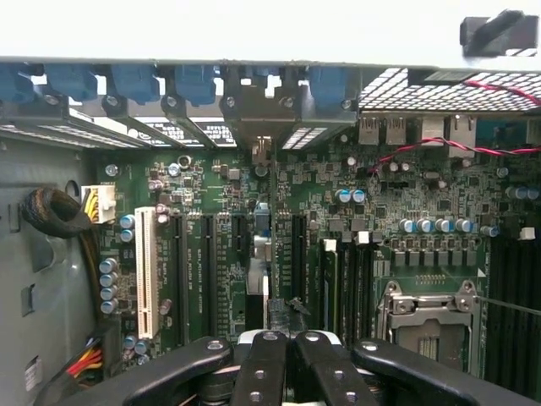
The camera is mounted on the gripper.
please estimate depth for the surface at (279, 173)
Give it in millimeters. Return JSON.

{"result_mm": 228}

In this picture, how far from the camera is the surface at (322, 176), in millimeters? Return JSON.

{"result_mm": 228}

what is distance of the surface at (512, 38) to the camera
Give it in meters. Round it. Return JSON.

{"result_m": 0.08}

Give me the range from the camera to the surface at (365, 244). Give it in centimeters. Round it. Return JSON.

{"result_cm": 22}

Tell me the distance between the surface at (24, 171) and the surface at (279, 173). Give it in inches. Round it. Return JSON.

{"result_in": 6}

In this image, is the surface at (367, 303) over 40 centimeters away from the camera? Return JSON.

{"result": false}

